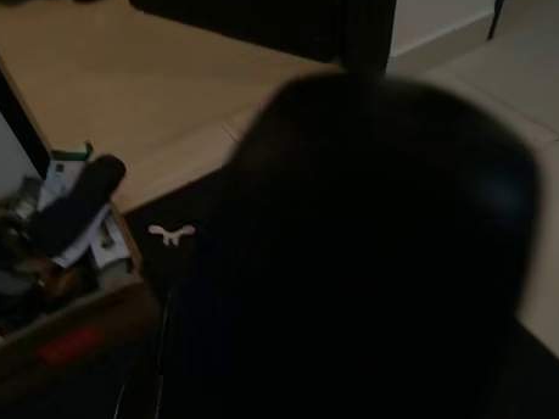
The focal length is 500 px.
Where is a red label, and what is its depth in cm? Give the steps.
Location: (79, 340)
Edge pixels: (42, 358), (98, 332)
Size in pixels = √((98 - 42)² + (358 - 332)²) = 62 px
Physical size ≈ 9.0 cm
Distance = focal length × physical size / size in pixels = 500 × 9.0 / 62 = 72.6 cm
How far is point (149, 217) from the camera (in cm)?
103.4
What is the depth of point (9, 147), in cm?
82.3
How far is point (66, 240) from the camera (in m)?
0.802
